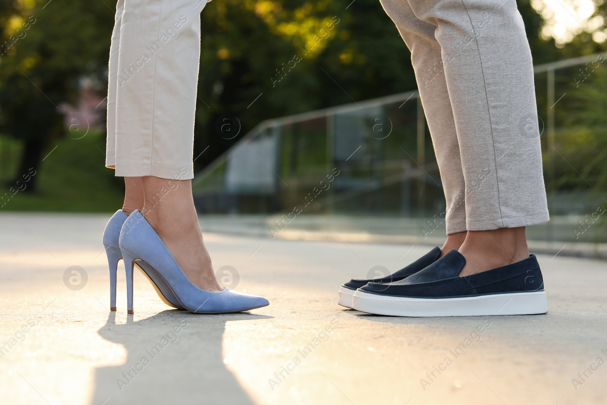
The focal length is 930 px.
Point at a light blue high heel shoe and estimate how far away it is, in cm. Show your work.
Pixel: (173, 274)
Edge pixels: (121, 237), (241, 311)
Apparent span = sqrt((241 - 121)^2 + (311 - 237)^2) = 141 px
True span ≈ 21.4 cm
Depth = focal length * true span / apparent span = 930 * 21.4 / 141 = 141.1 cm
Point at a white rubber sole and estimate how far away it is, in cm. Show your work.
Pixel: (452, 304)
Edge pixels: (352, 306), (547, 304)
Apparent span = sqrt((547 - 352)^2 + (306 - 304)^2) = 195 px
True span ≈ 29.5 cm
Depth = focal length * true span / apparent span = 930 * 29.5 / 195 = 140.7 cm
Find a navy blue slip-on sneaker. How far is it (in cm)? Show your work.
Pixel: (458, 292)
Edge pixels: (354, 297), (543, 286)
Apparent span = sqrt((543 - 354)^2 + (297 - 286)^2) = 189 px
True span ≈ 28.9 cm
Depth = focal length * true span / apparent span = 930 * 28.9 / 189 = 142.2 cm
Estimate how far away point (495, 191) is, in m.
1.430
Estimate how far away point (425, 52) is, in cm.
160.1
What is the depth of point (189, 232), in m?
1.449
